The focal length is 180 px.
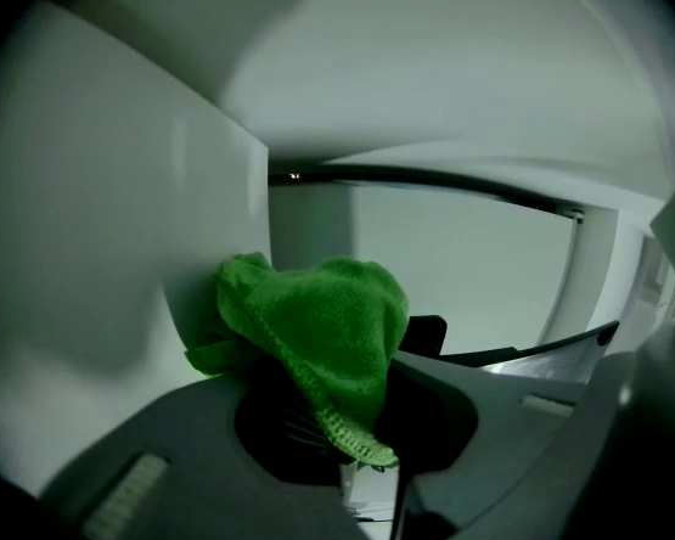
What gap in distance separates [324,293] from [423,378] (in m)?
0.053

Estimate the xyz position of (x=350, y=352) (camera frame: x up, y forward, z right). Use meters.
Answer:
(-0.033, 0.070, 0.005)

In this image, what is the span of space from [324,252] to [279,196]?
14.8cm

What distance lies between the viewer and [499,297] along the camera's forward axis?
0.439 metres

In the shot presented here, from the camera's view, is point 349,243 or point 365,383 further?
point 349,243

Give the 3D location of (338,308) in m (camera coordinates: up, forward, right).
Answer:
(-0.016, 0.076, 0.000)

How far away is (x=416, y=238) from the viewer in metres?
0.382

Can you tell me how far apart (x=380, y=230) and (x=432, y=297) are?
8.84 inches

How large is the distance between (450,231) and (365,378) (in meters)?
0.421

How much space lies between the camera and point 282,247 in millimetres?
383

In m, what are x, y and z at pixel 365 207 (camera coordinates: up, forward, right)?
(0.128, 0.359, 0.056)

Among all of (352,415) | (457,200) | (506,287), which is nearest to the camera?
(352,415)

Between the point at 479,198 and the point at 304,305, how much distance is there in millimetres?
486

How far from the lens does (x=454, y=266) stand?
0.406m

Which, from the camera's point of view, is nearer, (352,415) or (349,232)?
(352,415)

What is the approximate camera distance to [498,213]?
0.360 metres

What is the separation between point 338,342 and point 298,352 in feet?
0.055

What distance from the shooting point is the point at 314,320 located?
73mm

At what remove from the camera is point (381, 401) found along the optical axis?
2.54 inches

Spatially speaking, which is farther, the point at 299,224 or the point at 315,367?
the point at 299,224

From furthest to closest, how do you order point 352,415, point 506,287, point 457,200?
1. point 506,287
2. point 457,200
3. point 352,415

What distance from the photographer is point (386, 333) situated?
80mm

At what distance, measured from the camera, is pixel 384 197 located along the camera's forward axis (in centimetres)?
35.3
